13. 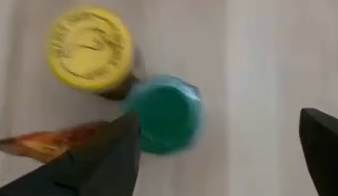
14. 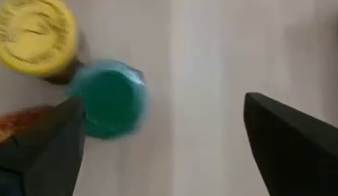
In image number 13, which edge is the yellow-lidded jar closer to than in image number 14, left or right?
right
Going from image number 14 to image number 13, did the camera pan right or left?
left
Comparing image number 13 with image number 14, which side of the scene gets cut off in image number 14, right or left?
left
